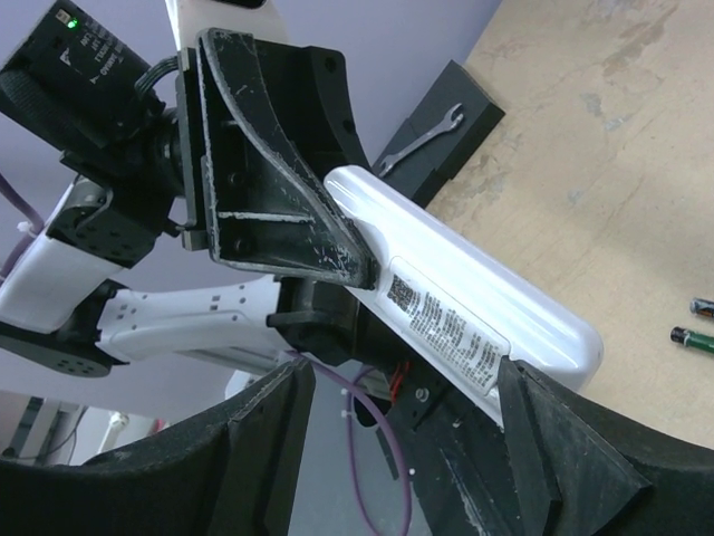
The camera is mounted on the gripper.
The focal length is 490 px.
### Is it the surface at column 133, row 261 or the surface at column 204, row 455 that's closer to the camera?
The surface at column 204, row 455

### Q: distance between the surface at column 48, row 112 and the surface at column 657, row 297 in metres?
0.373 meters

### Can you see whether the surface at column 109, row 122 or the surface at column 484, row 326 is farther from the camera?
The surface at column 109, row 122

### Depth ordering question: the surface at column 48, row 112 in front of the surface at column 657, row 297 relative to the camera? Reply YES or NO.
YES

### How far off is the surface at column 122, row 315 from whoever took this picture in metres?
0.504 meters

